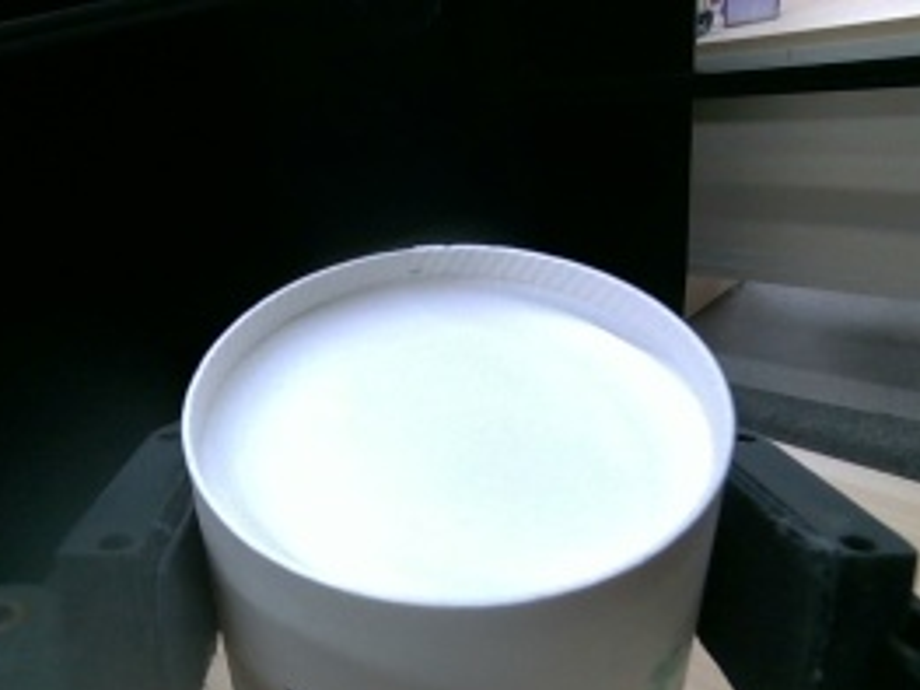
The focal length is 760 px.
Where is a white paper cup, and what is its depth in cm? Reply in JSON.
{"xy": [460, 429], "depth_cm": 8.1}
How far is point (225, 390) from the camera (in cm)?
8.6
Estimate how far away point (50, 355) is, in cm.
88.2
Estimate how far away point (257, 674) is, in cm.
7.8
